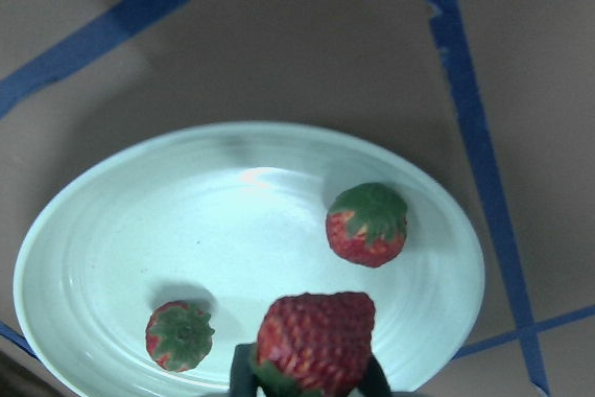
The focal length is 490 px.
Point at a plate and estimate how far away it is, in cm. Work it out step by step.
Location: (206, 214)
Opposite edges: (14, 303), (473, 232)
Size in pixels = sqrt((473 - 14)^2 + (303 - 232)^2) = 464 px
Physical size: about 17.9 cm
Depth = focal length * physical size / size in pixels = 490 * 17.9 / 464 = 18.9 cm
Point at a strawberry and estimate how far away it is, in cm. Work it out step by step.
Location: (310, 354)
Opposite edges: (253, 354), (371, 354)
Size in pixels = 371 - 253 = 118 px
Physical size: about 3.3 cm
Depth = focal length * physical size / size in pixels = 490 * 3.3 / 118 = 13.7 cm
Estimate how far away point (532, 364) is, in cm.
29.5
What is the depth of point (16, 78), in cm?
15.9
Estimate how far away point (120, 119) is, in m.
0.17
